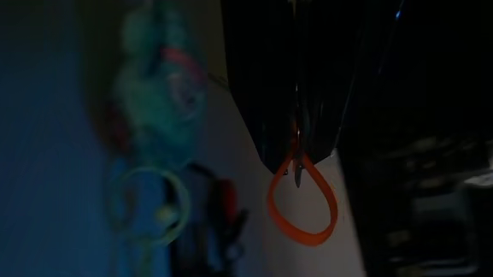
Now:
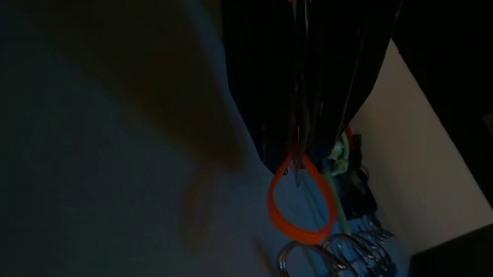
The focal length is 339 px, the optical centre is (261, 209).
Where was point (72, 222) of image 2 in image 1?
out of view
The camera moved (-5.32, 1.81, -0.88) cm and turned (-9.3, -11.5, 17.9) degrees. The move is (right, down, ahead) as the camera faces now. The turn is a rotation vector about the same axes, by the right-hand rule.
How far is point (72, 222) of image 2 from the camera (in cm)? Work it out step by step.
In image 1: out of view, so can't triangulate
Depth: about 5.8 cm
